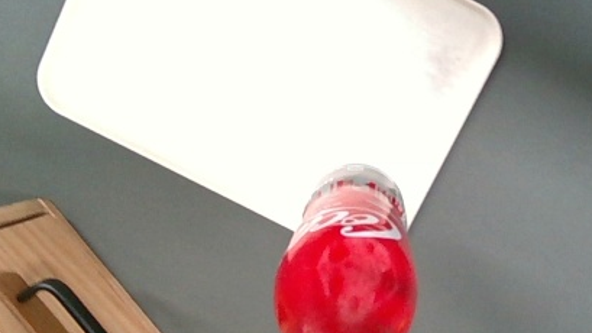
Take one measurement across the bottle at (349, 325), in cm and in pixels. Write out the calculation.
Physical size ≈ 3.8 cm
Opposite edges: (279, 324), (409, 326)
Apparent size = √((409 − 279)² + (326 − 324)²) = 130 px
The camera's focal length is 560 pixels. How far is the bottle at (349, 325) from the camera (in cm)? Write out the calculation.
Distance from the camera = focal length × physical size ÷ apparent size = 560 × 3.8 ÷ 130 = 16.4 cm
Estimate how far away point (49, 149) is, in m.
0.543
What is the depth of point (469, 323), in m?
0.562
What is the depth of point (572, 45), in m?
0.524
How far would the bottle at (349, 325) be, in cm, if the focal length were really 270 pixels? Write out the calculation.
Distance from the camera = focal length × physical size ÷ apparent size = 270 × 3.8 ÷ 130 = 7.9 cm
